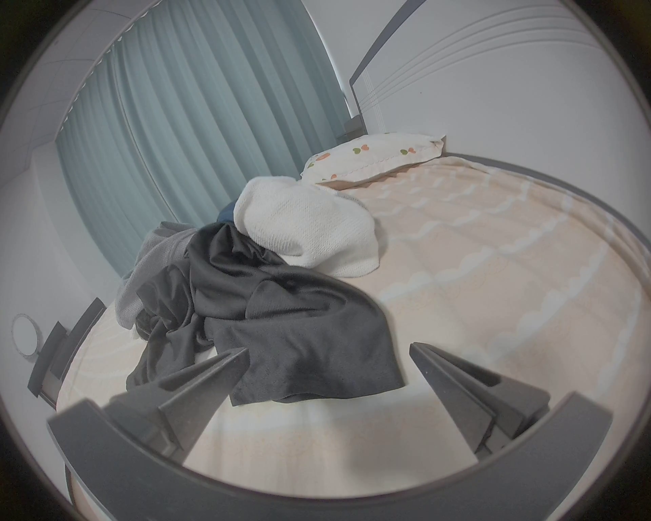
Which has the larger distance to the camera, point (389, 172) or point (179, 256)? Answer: point (389, 172)
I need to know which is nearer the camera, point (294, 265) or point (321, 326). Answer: point (321, 326)
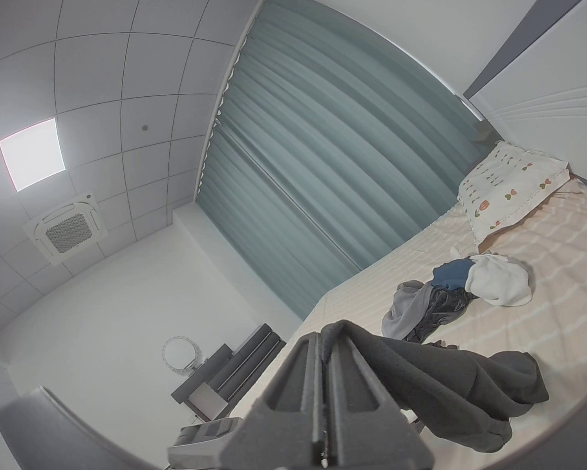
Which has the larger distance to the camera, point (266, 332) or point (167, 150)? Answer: point (266, 332)
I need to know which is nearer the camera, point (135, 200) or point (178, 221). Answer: point (135, 200)
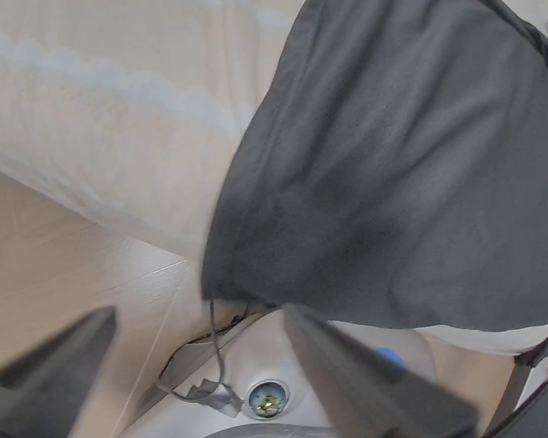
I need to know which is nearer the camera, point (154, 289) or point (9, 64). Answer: point (9, 64)
